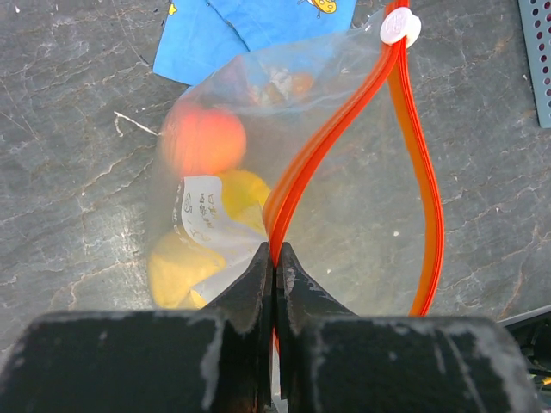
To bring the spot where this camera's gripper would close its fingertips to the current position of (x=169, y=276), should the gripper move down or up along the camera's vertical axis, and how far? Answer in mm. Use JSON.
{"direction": "down", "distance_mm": 52}

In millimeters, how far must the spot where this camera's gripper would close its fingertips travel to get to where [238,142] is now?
215

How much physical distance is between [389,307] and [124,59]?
40.7cm

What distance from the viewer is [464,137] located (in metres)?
0.433

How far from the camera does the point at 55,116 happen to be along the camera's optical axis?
0.320 meters

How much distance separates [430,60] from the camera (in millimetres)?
418

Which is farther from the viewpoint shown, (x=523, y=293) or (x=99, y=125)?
(x=523, y=293)

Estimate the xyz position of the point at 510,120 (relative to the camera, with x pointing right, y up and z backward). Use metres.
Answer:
(0.312, 0.116, -0.451)

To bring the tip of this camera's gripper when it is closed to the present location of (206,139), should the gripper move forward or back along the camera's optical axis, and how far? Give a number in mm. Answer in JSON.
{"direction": "forward", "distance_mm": 185}

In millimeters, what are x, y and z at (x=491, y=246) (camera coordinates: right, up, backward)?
(284, -55, -449)

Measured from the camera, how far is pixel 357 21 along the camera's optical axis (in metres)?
0.392

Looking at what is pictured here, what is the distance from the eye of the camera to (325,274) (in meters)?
0.392

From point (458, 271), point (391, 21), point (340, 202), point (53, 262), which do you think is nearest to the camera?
point (391, 21)

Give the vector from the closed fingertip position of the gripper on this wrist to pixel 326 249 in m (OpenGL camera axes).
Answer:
(0.056, -0.031, -0.242)

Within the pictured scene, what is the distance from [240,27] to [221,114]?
9.8 cm

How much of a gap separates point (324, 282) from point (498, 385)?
1.219 ft

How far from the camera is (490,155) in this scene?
44.4 centimetres

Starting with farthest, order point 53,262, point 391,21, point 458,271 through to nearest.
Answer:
1. point 458,271
2. point 53,262
3. point 391,21

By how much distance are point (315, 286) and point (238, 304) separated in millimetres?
24

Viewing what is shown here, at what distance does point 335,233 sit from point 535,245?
1.004 feet

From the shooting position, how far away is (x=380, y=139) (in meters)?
0.404

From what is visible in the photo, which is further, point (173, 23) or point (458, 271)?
point (458, 271)

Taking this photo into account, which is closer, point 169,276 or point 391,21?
point 391,21

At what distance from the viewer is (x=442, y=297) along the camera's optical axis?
433mm

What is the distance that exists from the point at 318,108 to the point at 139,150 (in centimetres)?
19.4

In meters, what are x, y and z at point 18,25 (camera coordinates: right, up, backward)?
(-0.245, 0.168, -0.311)

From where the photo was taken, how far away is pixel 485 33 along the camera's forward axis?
437mm
